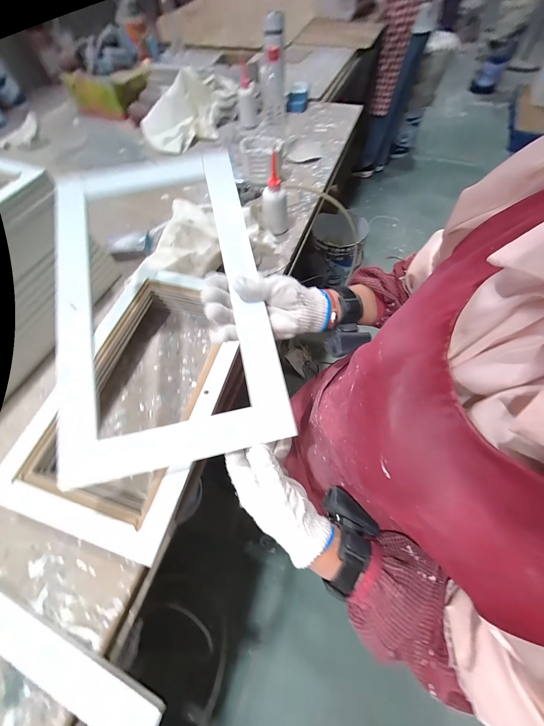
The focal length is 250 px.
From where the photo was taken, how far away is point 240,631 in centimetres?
85.4

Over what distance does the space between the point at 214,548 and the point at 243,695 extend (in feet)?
1.374

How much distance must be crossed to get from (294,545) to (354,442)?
12.5 cm

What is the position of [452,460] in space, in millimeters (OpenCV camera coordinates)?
(106, 57, 143)

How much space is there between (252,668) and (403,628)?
3.395ft

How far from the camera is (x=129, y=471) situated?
26.1 centimetres

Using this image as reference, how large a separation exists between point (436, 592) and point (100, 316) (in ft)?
2.247

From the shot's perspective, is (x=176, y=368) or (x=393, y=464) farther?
(x=176, y=368)

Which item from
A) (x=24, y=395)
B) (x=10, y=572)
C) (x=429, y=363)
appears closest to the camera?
(x=429, y=363)

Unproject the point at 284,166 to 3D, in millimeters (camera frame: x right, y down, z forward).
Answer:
(38, -621, 776)

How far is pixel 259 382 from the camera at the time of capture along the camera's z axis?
0.289 meters

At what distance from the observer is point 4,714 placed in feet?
0.944

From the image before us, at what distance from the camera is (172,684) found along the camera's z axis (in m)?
0.803

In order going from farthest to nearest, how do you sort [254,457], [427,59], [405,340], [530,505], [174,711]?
[427,59]
[174,711]
[254,457]
[405,340]
[530,505]

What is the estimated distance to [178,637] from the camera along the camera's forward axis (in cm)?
83.6

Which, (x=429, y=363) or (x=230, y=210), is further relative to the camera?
(x=230, y=210)

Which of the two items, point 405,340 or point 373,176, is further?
point 373,176

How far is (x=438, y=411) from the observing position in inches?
5.97

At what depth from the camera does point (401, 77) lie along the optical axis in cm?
154.5

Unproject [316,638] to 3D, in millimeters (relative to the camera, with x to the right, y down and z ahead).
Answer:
(161, 989, 880)

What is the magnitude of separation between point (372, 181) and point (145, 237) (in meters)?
2.170

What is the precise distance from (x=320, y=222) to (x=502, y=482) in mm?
1332

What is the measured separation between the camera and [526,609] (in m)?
0.119
